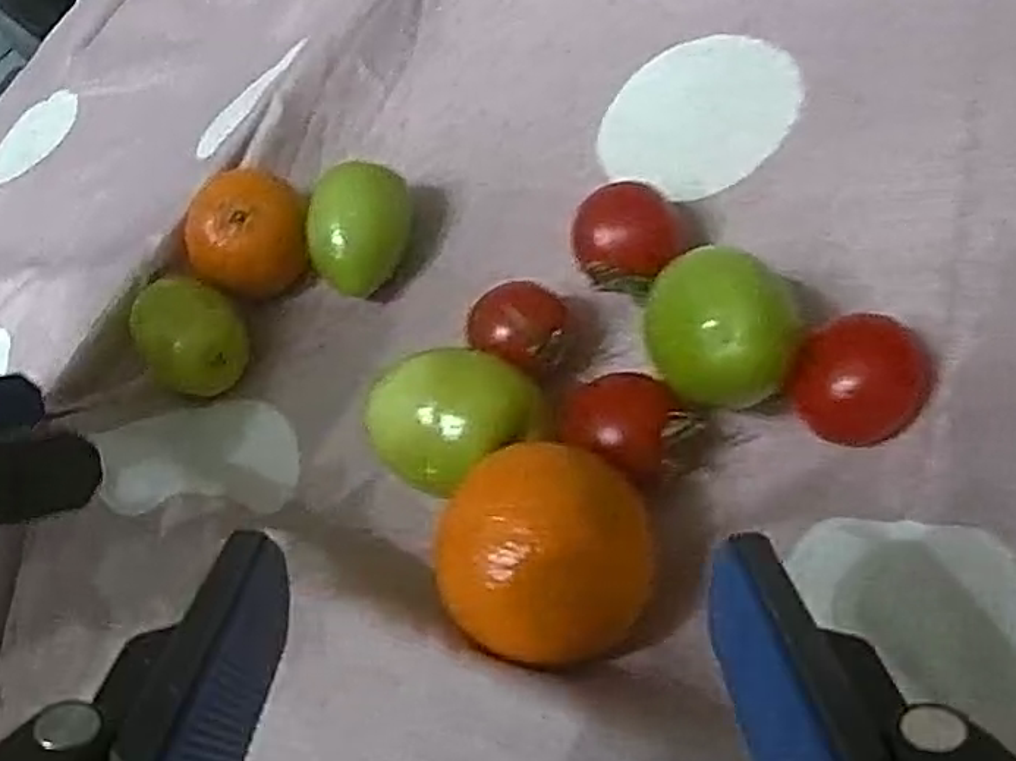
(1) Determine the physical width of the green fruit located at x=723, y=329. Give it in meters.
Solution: 0.034 m.
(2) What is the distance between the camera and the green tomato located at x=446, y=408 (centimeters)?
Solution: 20.9 cm.
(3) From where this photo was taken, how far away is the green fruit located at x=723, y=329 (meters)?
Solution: 0.181 m.
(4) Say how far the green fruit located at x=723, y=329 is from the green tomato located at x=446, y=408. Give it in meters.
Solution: 0.067 m.
